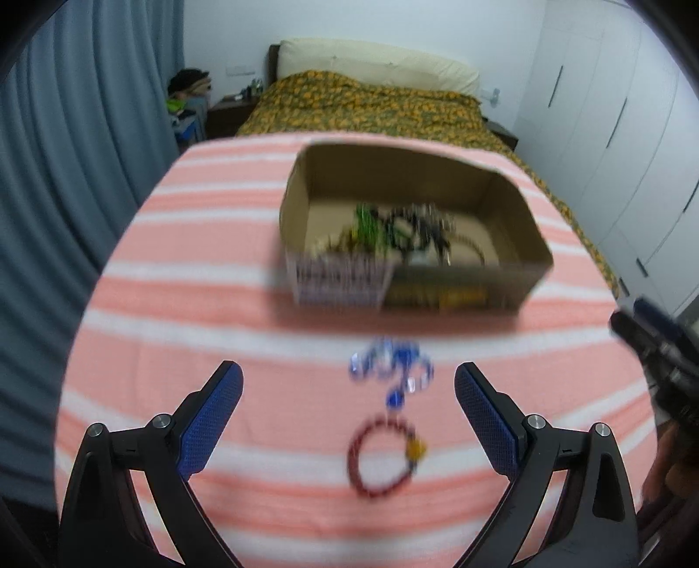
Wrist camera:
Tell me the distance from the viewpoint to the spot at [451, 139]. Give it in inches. I'd estimate 55.7 in.
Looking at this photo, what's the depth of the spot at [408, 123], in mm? 1468 mm.
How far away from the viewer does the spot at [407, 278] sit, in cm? About 23.3 cm.
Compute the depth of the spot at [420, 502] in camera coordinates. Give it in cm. Looks like 16.9 cm.
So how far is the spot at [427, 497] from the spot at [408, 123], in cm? Just about 182.4 cm.
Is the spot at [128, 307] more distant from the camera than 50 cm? No.
